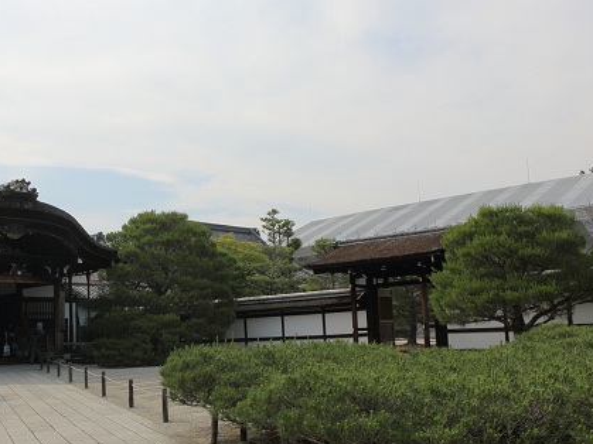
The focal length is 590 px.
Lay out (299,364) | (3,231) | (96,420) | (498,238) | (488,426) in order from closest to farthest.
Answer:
(488,426) < (299,364) < (96,420) < (498,238) < (3,231)

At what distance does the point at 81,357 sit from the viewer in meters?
20.5

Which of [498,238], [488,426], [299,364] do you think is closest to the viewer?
[488,426]

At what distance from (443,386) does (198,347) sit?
15.1 ft

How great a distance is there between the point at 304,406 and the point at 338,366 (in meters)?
1.30

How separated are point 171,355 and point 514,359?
4.85 m

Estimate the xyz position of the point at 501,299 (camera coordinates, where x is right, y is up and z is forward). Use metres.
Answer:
(4.15, -1.60, 12.56)

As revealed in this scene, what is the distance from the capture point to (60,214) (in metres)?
18.6

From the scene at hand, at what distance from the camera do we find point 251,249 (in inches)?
1188

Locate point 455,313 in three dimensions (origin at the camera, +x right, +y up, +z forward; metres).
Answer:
(3.52, -2.08, 13.70)

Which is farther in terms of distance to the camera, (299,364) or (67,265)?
(67,265)

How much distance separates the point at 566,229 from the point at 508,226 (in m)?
1.40

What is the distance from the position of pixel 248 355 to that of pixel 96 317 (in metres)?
13.3

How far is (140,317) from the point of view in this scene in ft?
64.0

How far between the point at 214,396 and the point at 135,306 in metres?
13.6

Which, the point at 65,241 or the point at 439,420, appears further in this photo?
the point at 65,241

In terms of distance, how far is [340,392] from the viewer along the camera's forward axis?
17.8 feet

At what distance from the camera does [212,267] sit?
2093 cm

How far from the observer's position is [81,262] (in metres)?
20.6

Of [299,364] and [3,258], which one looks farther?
[3,258]

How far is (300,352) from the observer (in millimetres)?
8559

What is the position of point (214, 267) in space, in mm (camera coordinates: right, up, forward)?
(-2982, -1676, 21009)

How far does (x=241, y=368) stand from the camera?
7.77 meters
